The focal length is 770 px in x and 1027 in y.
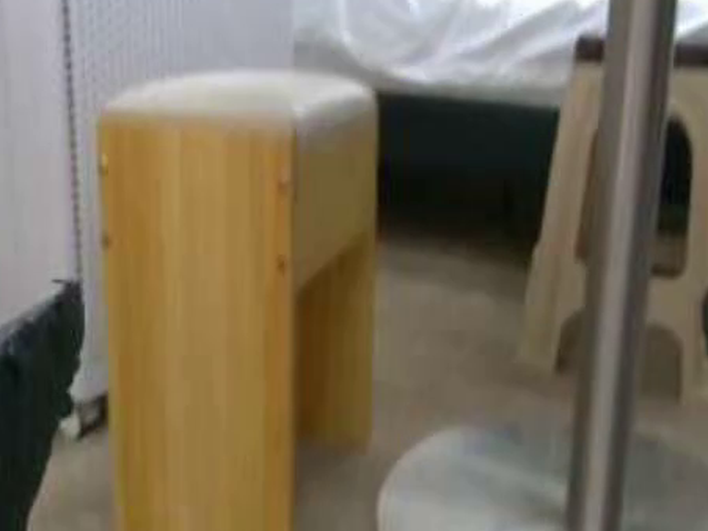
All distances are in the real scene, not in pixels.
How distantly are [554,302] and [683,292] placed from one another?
23.2 cm

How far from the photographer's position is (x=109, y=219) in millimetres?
875

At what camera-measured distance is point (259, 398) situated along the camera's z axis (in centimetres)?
85.4

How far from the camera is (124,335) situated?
2.936ft

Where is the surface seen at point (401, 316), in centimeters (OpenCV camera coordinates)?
(10.8, 8.7, 174.0)

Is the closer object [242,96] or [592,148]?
[242,96]

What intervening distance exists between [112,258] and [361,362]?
17.20 inches

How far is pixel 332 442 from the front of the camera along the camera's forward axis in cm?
119.7

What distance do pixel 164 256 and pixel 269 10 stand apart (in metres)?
0.65

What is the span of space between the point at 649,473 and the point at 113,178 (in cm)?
81.1

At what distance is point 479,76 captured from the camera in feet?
6.64

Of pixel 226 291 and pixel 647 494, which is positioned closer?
pixel 226 291

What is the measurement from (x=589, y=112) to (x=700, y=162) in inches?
8.13

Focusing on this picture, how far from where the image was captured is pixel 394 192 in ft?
8.73

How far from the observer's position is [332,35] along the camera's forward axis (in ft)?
7.22

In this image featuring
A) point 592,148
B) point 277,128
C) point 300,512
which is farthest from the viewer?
point 592,148

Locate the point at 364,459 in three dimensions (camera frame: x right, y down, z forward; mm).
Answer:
(17, 221, 1153)

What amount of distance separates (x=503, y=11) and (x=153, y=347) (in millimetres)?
1372

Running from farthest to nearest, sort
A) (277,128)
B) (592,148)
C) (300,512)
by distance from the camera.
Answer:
(592,148) > (300,512) > (277,128)

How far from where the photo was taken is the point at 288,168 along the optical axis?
2.640 ft

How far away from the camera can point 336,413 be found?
1.20m

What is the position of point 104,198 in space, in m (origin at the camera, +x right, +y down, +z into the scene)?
(-0.286, -0.058, 0.871)
